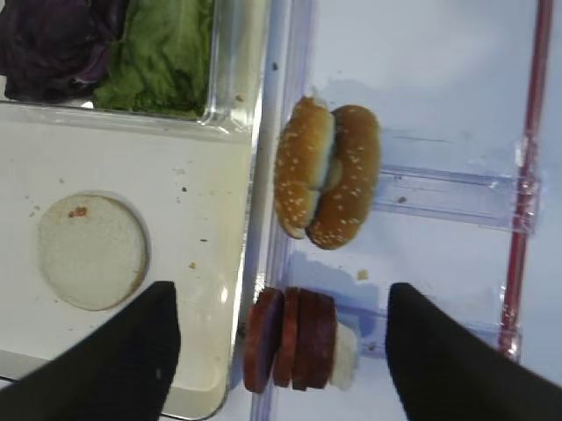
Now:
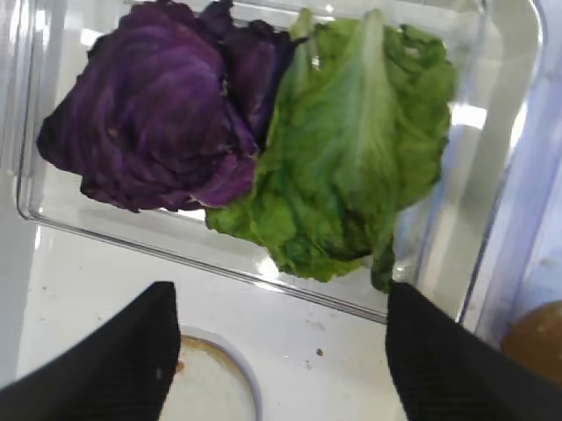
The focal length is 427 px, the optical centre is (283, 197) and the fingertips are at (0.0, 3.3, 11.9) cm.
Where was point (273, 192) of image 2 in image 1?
[125, 62]
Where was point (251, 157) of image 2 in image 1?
[110, 43]
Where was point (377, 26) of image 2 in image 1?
out of view
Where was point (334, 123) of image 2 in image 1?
[161, 18]
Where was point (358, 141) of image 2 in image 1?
[179, 29]
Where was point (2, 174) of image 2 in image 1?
out of view
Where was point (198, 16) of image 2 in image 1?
out of view
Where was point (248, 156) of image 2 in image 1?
[108, 43]
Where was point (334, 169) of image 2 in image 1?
[162, 45]
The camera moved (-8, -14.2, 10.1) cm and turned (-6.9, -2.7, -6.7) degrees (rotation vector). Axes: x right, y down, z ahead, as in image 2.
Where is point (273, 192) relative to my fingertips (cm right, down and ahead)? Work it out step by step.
In image 1: (125, 62)
Lens distortion: small
With the camera's turn undone = (125, 62) rotated by (6.9, 2.7, 6.7) degrees = (161, -12)
Parallax in y = -12 - 192 = -204 px
Pixels from centre = -12 - 197 = -209 px
Depth = (focal length * move down - pixels from centre * move ahead) / parallax = (427 * (-14.2) - (-209) * 10.1) / (-204) = (-6063.4 - (-2110.9)) / (-204) = -3952.5 / (-204) = 19.4 cm
Right of the camera = (x - centre x) * depth / focal length = (273 - 283) * 19.4 / 427 = -0.5 cm
Down from the camera = (y - centre y) * depth / focal length = (192 - 197) * 19.4 / 427 = -0.2 cm
From the fingertips = (right, down, depth) - fingertips = (-0.5, -0.2, 19.4) - (0.0, 3.3, 11.9) = (-0.5, -3.5, 7.5) cm
Between the fingers? no
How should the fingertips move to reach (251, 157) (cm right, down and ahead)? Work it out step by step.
In image 1: (110, 43)
Lens distortion: small
With the camera's turn undone = (110, 43) rotated by (6.9, 2.7, 6.7) degrees = (147, -34)
Parallax in y = -34 - 157 = -191 px
Pixels from centre = -34 - 197 = -231 px
Depth = (focal length * move down - pixels from centre * move ahead) / parallax = (427 * (-14.2) - (-231) * 10.1) / (-191) = (-6063.4 - (-2333.1)) / (-191) = -3730.3 / (-191) = 19.5 cm
Right of the camera = (x - centre x) * depth / focal length = (251 - 283) * 19.5 / 427 = -1.5 cm
Down from the camera = (y - centre y) * depth / focal length = (157 - 197) * 19.5 / 427 = -1.8 cm
From the fingertips = (right, down, depth) - fingertips = (-1.5, -1.8, 19.5) - (0.0, 3.3, 11.9) = (-1.5, -5.1, 7.6) cm
Between the fingers? no
